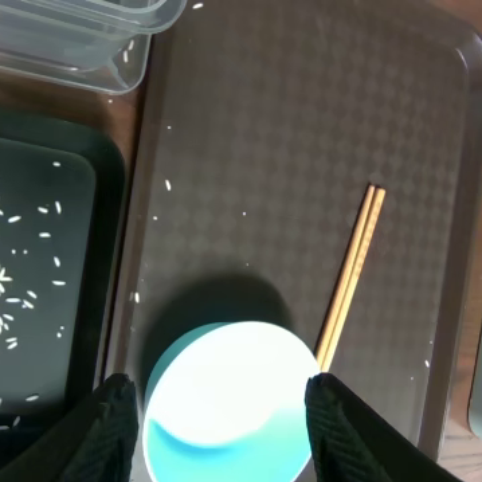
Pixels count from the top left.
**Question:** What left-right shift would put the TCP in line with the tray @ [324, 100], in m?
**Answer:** right: 0.079

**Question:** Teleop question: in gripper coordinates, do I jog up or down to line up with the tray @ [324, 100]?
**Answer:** up

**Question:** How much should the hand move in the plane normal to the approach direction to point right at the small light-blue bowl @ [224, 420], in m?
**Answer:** right: 0.005 / down: 0.174

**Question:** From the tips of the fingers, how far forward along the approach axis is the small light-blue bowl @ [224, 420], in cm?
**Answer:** 14.8

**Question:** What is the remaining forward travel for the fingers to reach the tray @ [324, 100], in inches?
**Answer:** 10.5

